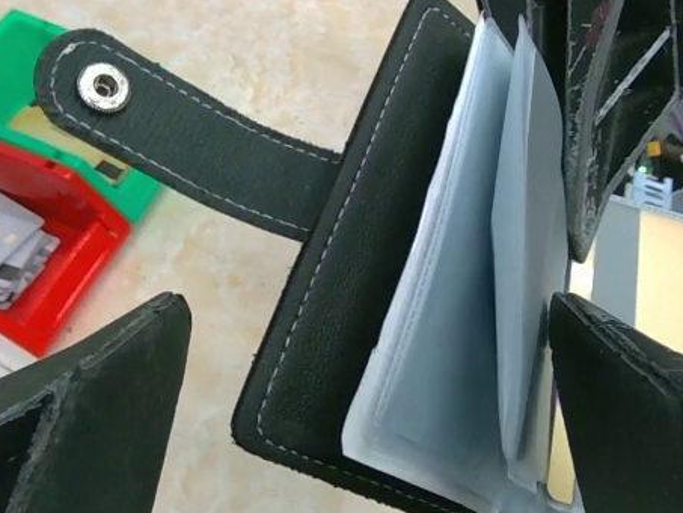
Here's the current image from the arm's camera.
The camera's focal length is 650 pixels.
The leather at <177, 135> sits 0.058 m from the gripper's fingertips.
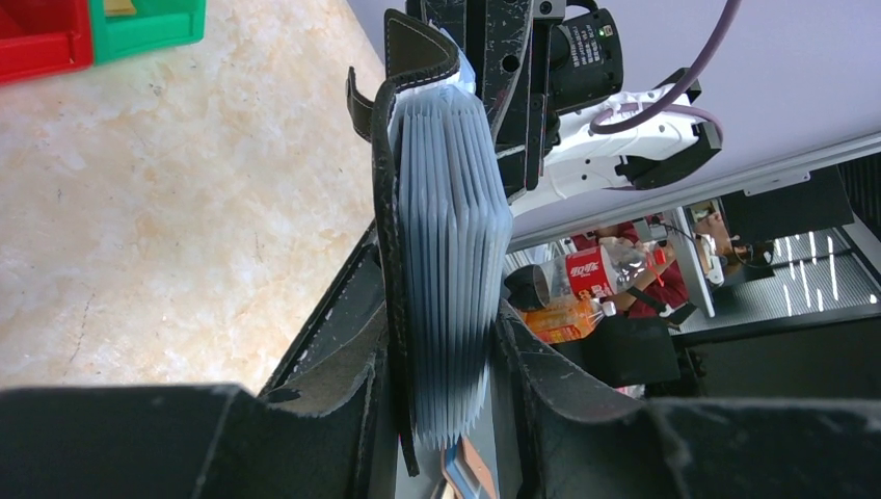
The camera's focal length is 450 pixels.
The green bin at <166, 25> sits 0.409 m from the gripper's fingertips.
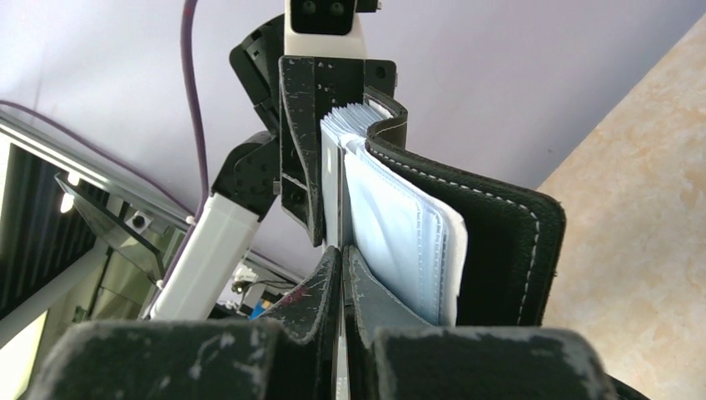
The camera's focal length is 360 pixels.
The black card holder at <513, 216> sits 0.085 m from the gripper's fingertips.
